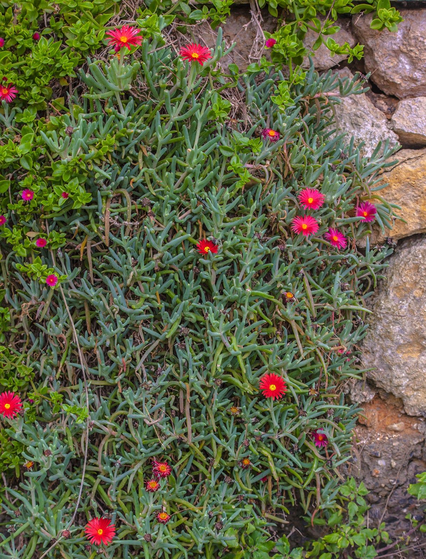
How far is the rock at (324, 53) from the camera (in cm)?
226.2
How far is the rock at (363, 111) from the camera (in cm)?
226.8
